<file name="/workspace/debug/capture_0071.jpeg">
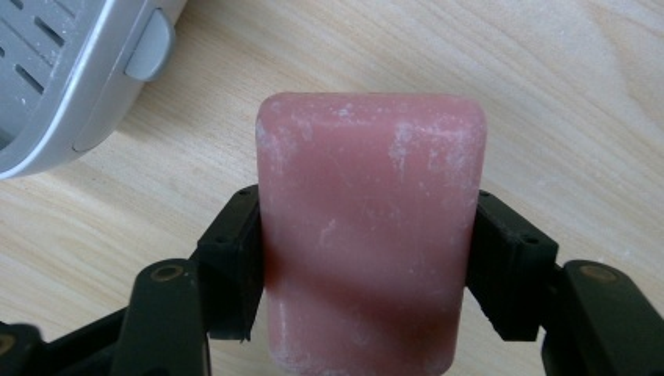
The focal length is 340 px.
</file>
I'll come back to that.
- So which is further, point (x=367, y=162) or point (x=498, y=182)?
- Point (x=498, y=182).
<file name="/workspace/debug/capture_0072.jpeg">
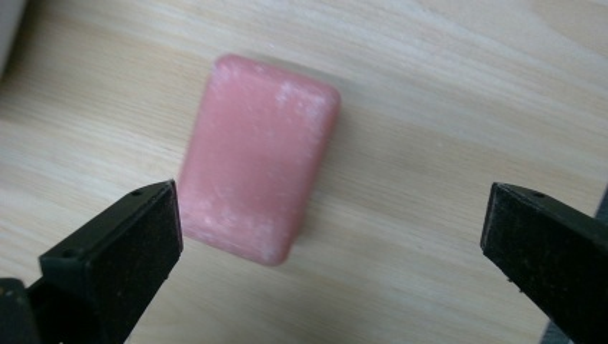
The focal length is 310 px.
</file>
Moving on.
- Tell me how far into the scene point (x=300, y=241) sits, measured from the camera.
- 15.2 centimeters.
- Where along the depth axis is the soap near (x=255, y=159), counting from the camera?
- 12.1 centimeters.
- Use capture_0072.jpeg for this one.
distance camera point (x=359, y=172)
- 14.6 centimeters.
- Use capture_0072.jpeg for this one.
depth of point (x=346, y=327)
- 15.4 centimeters.
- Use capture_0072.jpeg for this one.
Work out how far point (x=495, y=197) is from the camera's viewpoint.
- 8.4 centimeters.
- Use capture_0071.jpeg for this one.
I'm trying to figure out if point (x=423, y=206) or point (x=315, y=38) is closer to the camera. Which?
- Point (x=423, y=206).
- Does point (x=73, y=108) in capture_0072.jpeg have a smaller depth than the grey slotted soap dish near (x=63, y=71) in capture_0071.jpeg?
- Nope.
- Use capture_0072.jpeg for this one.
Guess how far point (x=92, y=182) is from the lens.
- 15.8 centimeters.
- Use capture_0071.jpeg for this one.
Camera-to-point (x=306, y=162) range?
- 7.2 centimeters.
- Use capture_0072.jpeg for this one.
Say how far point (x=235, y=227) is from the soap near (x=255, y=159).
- 2.8 centimeters.
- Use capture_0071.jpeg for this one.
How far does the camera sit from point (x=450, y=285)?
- 7.8 centimeters.
